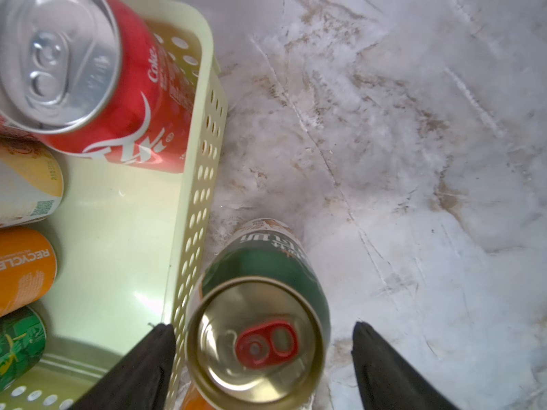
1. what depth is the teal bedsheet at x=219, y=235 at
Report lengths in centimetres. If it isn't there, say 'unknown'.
unknown
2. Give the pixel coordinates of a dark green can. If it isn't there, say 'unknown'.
x=256, y=301
